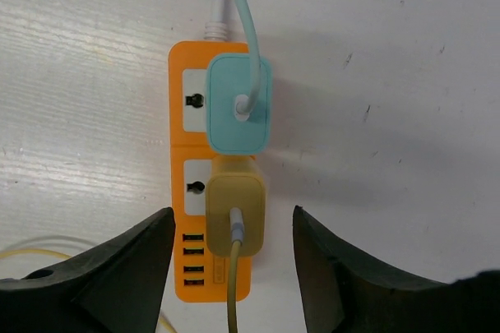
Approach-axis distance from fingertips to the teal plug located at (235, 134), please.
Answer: 2.2 cm
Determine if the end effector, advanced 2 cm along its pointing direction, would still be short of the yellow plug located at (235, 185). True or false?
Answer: false
